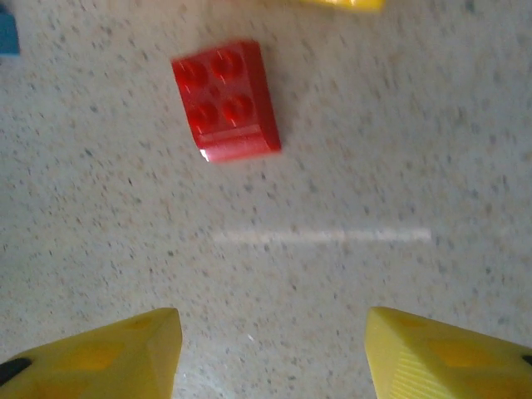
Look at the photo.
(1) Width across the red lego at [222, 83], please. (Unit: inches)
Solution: 1.4
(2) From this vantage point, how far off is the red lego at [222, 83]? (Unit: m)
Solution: 0.124
